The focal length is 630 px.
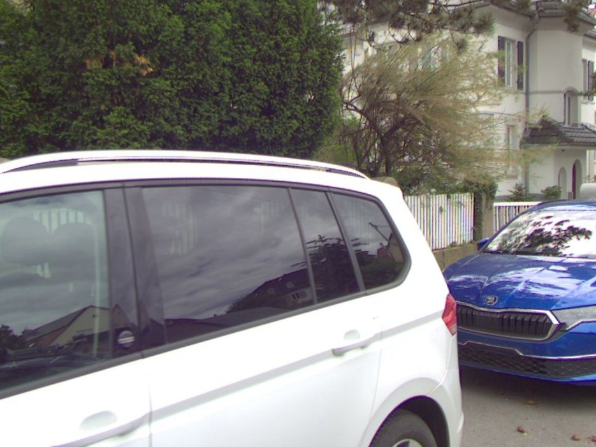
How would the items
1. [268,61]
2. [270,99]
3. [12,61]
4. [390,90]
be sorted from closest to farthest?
[12,61] < [268,61] < [270,99] < [390,90]

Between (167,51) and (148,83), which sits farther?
(167,51)

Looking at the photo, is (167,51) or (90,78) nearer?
(90,78)

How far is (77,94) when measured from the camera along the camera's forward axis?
5730mm

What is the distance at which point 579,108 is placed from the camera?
27.4 metres

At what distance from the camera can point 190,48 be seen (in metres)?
5.74

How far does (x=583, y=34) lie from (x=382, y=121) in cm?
2009

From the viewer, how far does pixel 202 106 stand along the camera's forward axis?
6.15 metres

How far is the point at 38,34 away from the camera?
18.1ft

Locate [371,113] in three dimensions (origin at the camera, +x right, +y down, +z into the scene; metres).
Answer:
(1.17, -1.74, 10.48)

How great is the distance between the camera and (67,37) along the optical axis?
17.6 feet

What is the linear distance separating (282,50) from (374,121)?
4.22 metres

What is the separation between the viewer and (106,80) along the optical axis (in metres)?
5.46

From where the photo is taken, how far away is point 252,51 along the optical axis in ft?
21.3

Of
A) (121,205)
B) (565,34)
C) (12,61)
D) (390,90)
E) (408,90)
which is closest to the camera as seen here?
(121,205)

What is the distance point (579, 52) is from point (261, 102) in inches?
922

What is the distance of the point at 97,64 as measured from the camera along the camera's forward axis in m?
5.51

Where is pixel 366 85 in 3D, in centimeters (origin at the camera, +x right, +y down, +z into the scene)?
(104, -209, 1005)

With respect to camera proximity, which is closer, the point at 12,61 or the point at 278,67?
the point at 12,61

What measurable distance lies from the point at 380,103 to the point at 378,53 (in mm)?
760

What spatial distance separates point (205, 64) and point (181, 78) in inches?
10.9

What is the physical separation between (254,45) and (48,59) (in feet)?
6.67

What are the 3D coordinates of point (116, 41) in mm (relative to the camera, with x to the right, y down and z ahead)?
(-1679, -1615, 5618)
